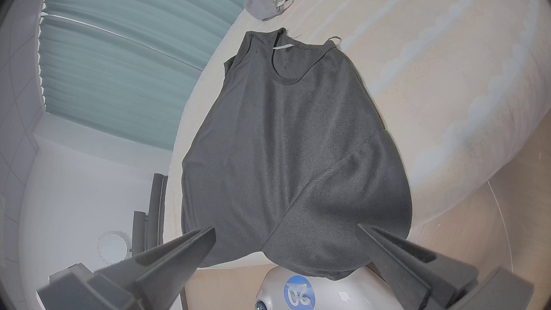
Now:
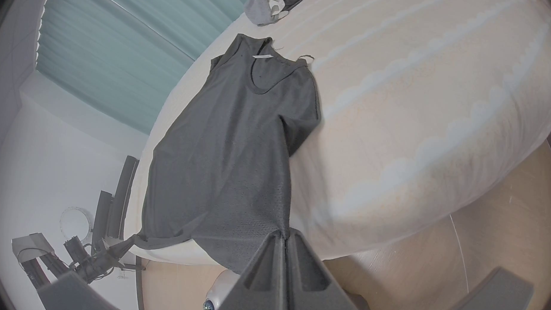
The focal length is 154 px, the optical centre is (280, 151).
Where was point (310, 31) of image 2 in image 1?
[325, 14]
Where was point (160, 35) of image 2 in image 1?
[163, 53]
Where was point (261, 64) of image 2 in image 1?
[281, 55]
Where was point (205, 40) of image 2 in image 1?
[207, 49]
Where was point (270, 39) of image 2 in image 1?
[283, 30]
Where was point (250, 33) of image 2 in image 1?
[258, 29]
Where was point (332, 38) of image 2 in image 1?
[353, 16]
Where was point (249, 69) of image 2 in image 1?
[270, 62]
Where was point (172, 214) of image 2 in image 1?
[217, 220]
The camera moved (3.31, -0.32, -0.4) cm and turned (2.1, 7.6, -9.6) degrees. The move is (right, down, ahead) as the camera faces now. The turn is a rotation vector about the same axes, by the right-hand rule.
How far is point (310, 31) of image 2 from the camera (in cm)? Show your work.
In image 1: (325, 14)
Lens distortion: too large to triangulate
Depth by eye ~ 22.2 cm
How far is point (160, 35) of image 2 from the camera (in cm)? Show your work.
In image 1: (163, 53)
Lens distortion: too large to triangulate
Depth by eye ~ 108.5 cm
